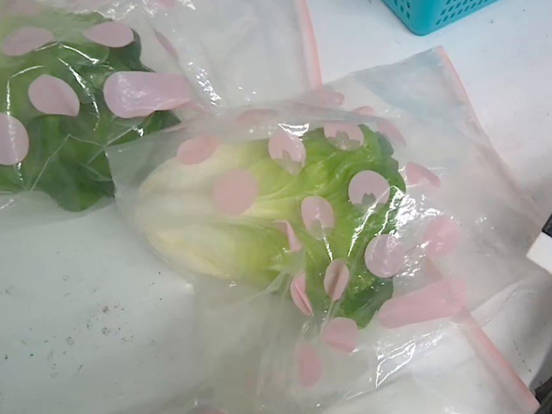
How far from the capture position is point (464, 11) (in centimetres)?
44.4

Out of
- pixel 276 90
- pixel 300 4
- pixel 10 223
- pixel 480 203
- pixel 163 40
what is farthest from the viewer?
pixel 300 4

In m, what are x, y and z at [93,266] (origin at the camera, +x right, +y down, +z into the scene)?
(-0.126, 0.044, 0.363)

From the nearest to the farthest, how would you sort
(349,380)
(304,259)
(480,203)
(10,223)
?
(304,259) < (349,380) < (480,203) < (10,223)

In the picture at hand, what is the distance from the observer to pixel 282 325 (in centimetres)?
32.6

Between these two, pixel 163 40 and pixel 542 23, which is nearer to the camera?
pixel 163 40

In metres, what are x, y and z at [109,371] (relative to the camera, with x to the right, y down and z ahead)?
(-0.107, 0.107, 0.326)

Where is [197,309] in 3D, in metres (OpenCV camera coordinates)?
(-0.053, 0.072, 0.339)

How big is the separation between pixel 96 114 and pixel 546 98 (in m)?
0.40

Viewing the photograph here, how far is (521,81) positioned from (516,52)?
4.1 centimetres

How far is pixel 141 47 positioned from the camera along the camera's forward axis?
1.032 feet

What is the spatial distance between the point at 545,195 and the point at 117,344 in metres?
0.37

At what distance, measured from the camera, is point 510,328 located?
0.30m

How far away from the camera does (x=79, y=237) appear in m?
0.37

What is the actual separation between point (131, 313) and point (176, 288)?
32 mm

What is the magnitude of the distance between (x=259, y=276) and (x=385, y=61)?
0.27 meters

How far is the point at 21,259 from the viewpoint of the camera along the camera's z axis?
37.1 cm

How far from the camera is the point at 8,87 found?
0.29 m

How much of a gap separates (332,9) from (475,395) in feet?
1.28

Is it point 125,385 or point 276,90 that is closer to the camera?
point 125,385

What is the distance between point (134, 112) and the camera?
11.65 inches

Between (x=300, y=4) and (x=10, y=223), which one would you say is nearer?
(x=10, y=223)

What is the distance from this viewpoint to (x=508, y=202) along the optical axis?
1.156 ft
